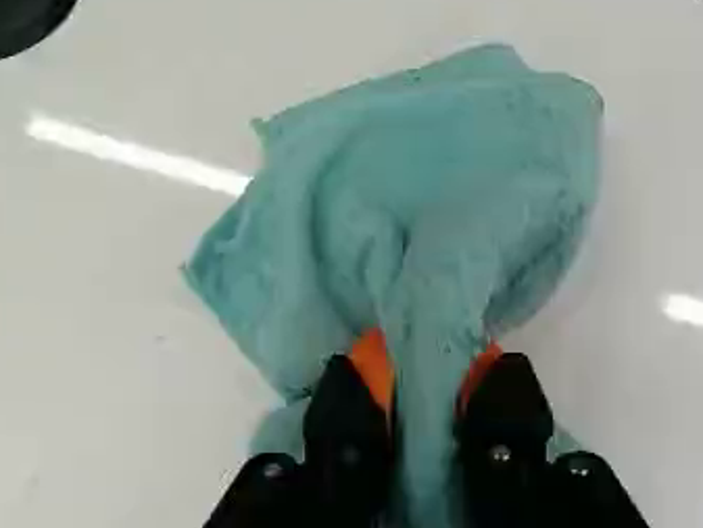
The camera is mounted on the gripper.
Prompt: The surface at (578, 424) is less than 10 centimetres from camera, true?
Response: no

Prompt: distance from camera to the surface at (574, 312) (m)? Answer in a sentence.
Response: Along the camera's viewing axis, the surface at (574, 312) is 0.202 metres out.

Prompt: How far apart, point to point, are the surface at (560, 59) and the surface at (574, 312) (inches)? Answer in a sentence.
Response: Measured point to point, the surface at (560, 59) and the surface at (574, 312) are 5.3 inches apart.

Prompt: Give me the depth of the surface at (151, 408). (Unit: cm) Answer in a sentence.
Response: In this image, the depth of the surface at (151, 408) is roughly 21.6 centimetres.

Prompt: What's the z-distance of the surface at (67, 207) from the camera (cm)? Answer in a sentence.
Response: The distance between the lens and the surface at (67, 207) is 25.2 centimetres.

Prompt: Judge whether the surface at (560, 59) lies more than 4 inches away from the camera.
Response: yes

